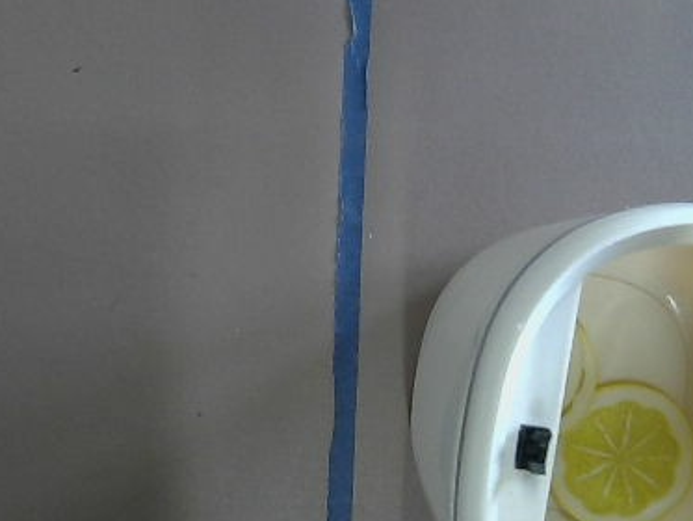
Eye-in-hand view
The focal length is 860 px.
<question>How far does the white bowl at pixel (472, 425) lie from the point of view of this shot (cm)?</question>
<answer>21.8</answer>
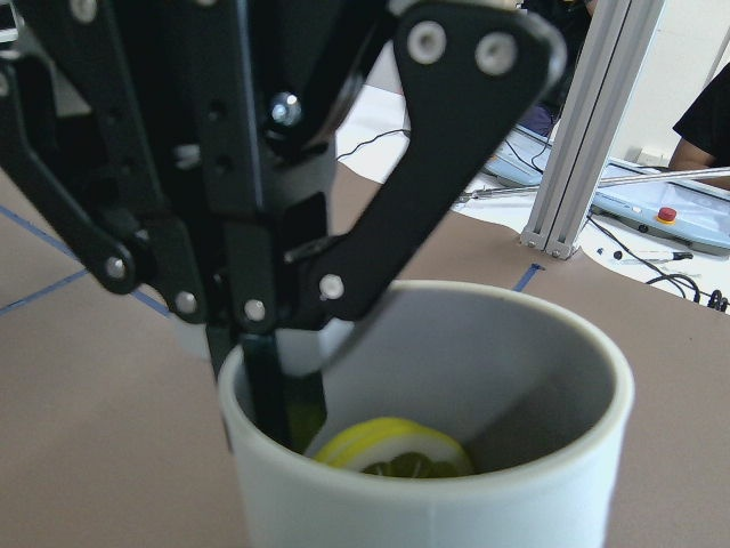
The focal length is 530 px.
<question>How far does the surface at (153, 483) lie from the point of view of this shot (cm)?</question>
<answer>38.7</answer>
